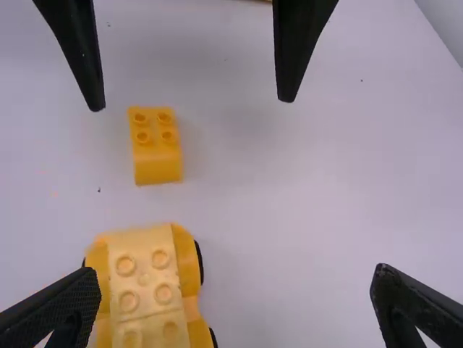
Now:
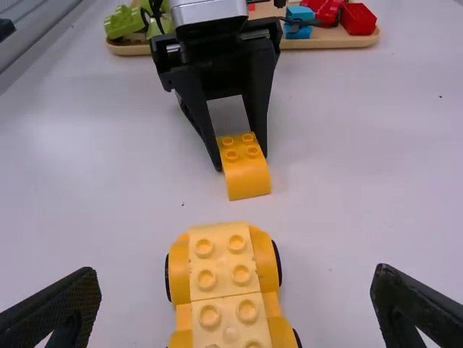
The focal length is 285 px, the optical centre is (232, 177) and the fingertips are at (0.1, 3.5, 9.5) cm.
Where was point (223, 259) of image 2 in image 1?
[146, 276]
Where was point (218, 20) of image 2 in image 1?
out of view
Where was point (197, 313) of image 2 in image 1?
[118, 339]
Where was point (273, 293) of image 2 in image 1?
[194, 297]
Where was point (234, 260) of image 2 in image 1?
[157, 278]
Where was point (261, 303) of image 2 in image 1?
[183, 319]
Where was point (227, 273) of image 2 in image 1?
[150, 291]
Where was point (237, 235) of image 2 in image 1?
[160, 250]
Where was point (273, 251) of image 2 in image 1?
[196, 253]
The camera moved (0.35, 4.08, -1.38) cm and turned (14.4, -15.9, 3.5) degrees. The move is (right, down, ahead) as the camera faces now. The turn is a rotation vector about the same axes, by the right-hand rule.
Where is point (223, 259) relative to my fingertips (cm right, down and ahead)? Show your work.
In image 1: (146, 276)
Lens distortion: small
Corrected for the turn = (146, 276) rotated by (-14.4, 15.9, -3.5) degrees = (231, 363)
Disparity in y = 363 - 259 = 104 px
Pixels from centre = 363 - 177 = 186 px
Depth = (focal length * move down - pixels from centre * move ahead) / disparity = (285 * 4.08 - 186 * (-1.38)) / 104 = (1162.8 - (-256.68)) / 104 = 1419.48 / 104 = 13.6 cm
Right of the camera = (x - centre x) * depth / focal length = (223 - 232) * 13.6 / 285 = -0.4 cm
Down from the camera = (y - centre y) * depth / focal length = (259 - 177) * 13.6 / 285 = 3.9 cm
From the fingertips = (right, down, depth) - fingertips = (-0.4, 3.9, 13.6) - (0.1, 3.5, 9.5) = (-0.5, 0.4, 4.1) cm
If I closed now, would that point be between the fingertips? no
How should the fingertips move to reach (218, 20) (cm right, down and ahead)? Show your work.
In image 1: out of view, so can't triangulate
Estimated depth ≈ 17.0 cm
Right of the camera = (x - centre x) * depth / focal length = (218 - 232) * 17.0 / 285 = -0.8 cm
Down from the camera = (y - centre y) * depth / focal length = (20 - 177) * 17.0 / 285 = -9.4 cm
From the fingertips = (right, down, depth) - fingertips = (-0.8, -9.4, 17.0) - (0.1, 3.5, 9.5) = (-0.9, -12.9, 7.5) cm
If I closed now, would that point be between the fingertips? no
